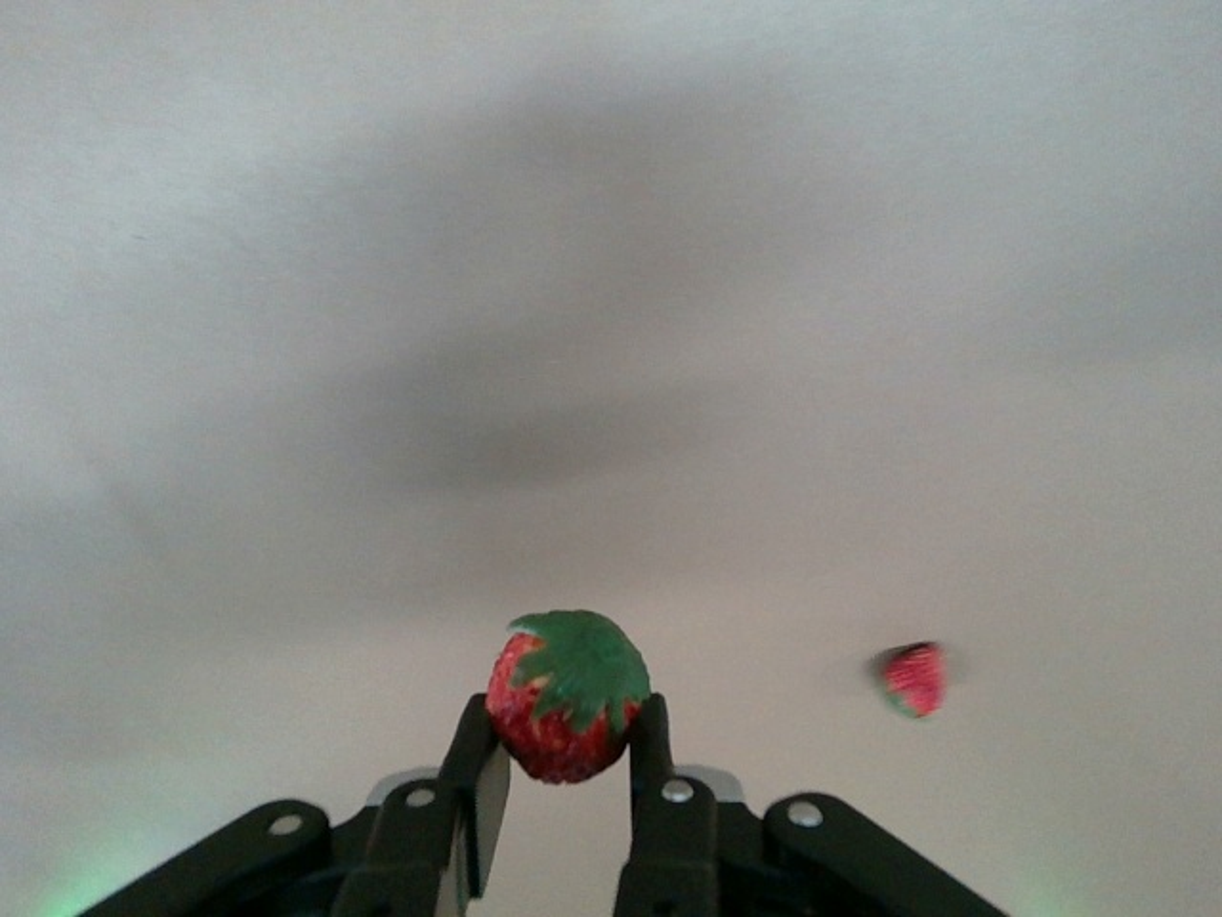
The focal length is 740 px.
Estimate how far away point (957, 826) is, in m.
0.448
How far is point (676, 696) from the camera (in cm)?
42.7
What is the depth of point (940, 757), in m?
0.421
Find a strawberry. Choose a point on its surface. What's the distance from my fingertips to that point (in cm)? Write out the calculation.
Where the fingertips would meet: pixel (567, 730), depth ≈ 16.4 cm
Strawberry: pixel (569, 679), depth ≈ 14.0 cm
Forward = object depth − fingertip depth = 14.0 − 16.4 = -2.4 cm
Right of the fingertips ≈ 0.2 cm
Down from the fingertips ≈ -1.8 cm
Straight-line distance = √(forward² + right² + down²) = √((-2.4)² + 0.2² + (-1.8)²) = 3.0 cm
